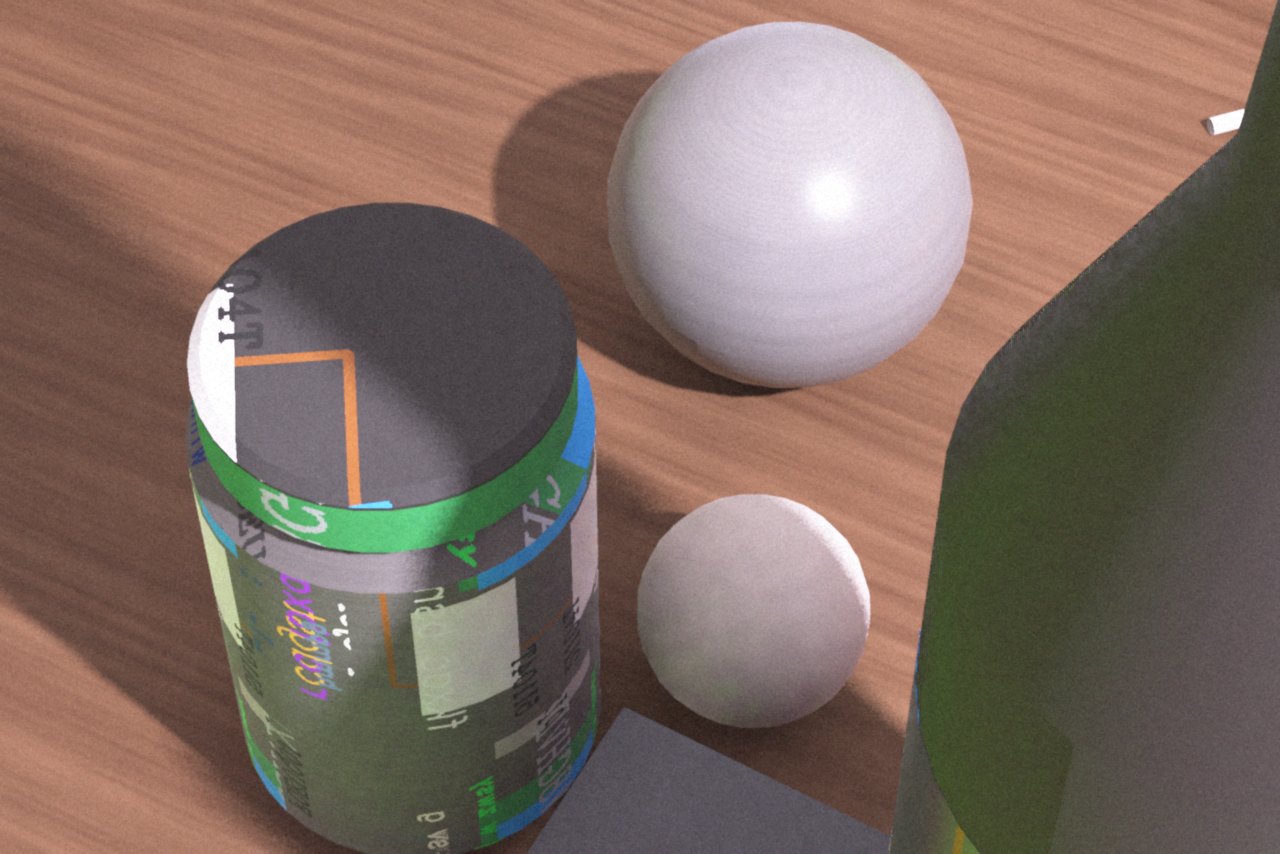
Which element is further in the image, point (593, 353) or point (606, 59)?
point (606, 59)

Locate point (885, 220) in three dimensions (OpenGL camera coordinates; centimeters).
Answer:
(4.3, 3.6, -51.2)

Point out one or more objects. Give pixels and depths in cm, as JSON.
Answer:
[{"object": "jar", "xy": [400, 524], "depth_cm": 41.8}]

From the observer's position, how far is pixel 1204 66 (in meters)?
0.61

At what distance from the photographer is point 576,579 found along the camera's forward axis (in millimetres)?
456

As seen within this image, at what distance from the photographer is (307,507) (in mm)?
417

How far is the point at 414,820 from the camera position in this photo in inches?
18.96

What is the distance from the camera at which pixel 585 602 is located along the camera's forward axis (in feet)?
1.53

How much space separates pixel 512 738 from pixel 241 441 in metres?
0.08

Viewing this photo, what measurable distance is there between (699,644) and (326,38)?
0.612ft

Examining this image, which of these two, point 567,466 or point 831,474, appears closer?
point 567,466

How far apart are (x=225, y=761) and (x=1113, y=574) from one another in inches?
10.02

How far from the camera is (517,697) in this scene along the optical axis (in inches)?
18.20

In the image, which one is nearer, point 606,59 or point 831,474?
point 831,474

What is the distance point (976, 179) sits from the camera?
590 millimetres

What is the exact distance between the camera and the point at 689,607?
1.601 feet

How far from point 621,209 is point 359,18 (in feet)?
0.37

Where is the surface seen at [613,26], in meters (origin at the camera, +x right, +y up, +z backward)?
(-0.006, 0.083, -0.615)
